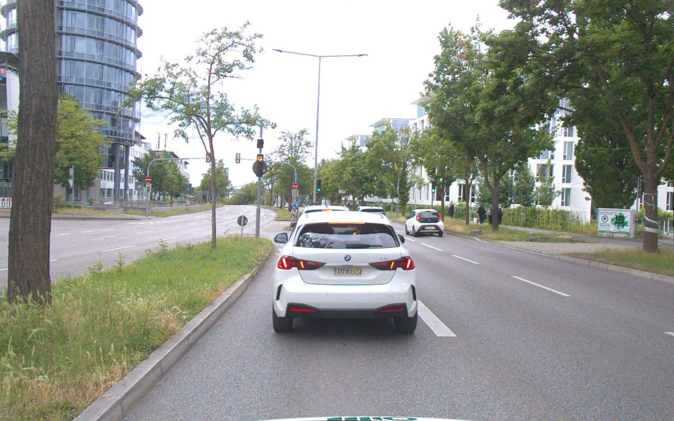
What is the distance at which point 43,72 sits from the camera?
20.3ft

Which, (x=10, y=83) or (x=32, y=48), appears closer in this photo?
(x=32, y=48)

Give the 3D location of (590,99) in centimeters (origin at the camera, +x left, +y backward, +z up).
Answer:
(-841, -1924, 349)

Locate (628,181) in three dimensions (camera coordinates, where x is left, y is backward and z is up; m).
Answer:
(-15.98, -31.64, 1.34)

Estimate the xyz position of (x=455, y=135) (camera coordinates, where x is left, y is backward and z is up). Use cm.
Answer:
(-644, -3239, 388)

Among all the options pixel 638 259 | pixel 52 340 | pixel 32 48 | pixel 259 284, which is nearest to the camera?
pixel 52 340

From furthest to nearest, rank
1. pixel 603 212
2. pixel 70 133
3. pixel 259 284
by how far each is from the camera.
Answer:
1. pixel 70 133
2. pixel 603 212
3. pixel 259 284

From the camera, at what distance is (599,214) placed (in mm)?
30602

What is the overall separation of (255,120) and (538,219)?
99.1 feet

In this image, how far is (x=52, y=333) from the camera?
5185mm

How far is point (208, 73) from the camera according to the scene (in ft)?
50.7

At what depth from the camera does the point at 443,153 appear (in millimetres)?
39018

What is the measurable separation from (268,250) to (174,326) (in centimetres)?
1155

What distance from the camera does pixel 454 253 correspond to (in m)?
19.8

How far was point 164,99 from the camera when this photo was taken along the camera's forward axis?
15634 mm

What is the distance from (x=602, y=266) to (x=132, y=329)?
43.3 ft

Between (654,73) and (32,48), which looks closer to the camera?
(32,48)

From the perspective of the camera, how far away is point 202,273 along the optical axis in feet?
34.9

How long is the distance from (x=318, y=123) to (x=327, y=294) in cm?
3312

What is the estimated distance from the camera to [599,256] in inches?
648

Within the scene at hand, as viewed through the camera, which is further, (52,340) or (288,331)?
(288,331)

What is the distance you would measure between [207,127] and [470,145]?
20.2 metres

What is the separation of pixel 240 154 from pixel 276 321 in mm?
51802
